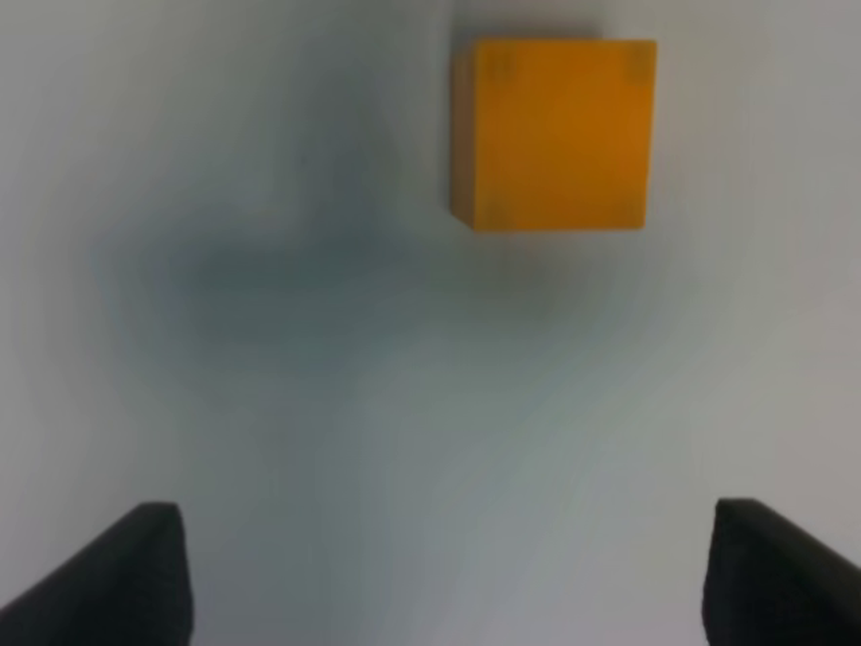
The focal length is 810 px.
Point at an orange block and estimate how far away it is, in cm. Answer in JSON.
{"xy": [552, 115], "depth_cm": 18.5}
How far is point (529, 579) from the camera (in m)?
0.254
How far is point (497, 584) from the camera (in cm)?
25.3
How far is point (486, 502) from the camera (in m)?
0.249
